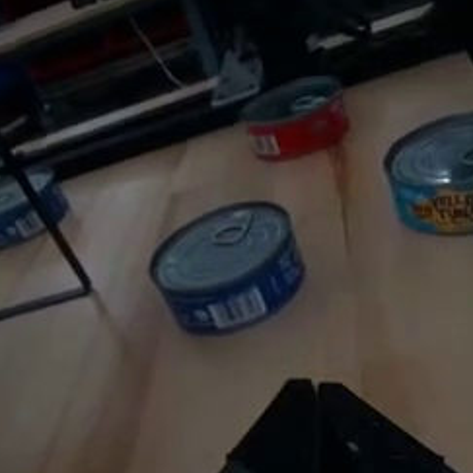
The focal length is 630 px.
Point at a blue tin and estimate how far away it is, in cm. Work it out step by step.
Location: (226, 267)
Edge pixels: (166, 301), (294, 237)
Span in pixels = sqrt((294 - 166)**2 + (301 - 237)**2) = 143 px
Physical span ~ 7.8 cm
Distance = focal length * physical span / span in pixels = 630 * 7.8 / 143 = 34.4 cm
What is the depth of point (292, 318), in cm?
33.4
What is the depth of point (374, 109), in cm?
51.6
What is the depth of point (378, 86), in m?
0.552
